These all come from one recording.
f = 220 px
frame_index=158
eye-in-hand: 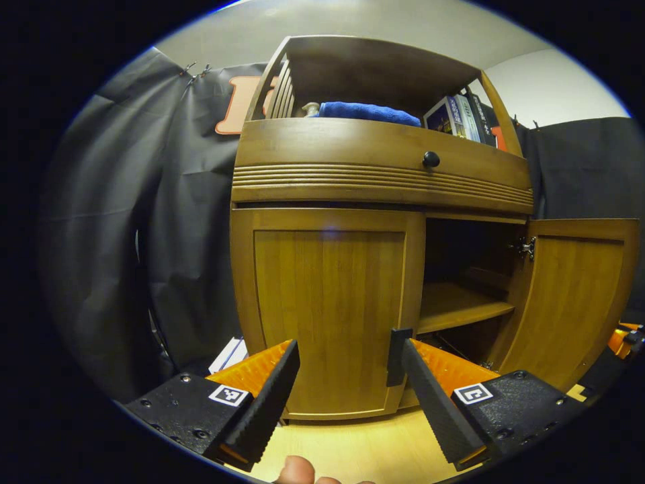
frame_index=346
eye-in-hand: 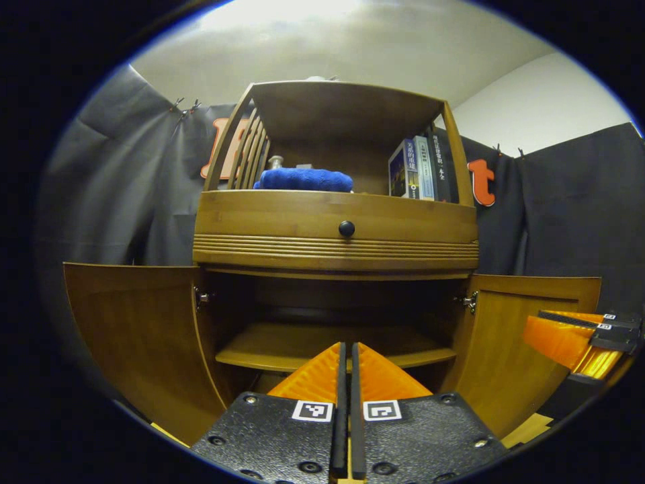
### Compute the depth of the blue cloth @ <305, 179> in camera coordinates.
0.376 m.

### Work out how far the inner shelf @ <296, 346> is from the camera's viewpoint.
0.438 m.

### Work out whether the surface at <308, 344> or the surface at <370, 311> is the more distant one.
The surface at <370, 311>.

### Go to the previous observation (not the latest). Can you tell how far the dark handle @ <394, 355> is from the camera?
0.269 m.

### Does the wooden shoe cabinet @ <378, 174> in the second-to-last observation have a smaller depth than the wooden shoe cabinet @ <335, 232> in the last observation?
Yes.

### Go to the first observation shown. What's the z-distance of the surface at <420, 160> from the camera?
0.262 m.

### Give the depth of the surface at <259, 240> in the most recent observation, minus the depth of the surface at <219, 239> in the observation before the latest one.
-0.264 m.

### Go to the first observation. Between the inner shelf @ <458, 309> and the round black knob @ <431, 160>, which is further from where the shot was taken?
The inner shelf.

